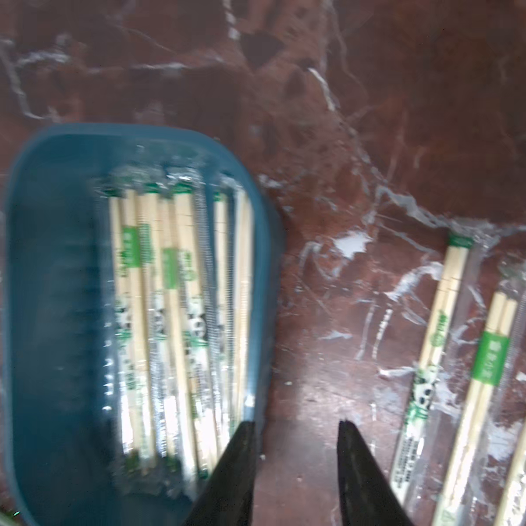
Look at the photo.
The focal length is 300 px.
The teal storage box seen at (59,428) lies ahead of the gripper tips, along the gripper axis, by 3.0 inches.
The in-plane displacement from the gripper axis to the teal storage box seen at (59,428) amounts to 6.7 inches left and 4.1 inches down.
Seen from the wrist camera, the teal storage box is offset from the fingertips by 6.7 inches left.
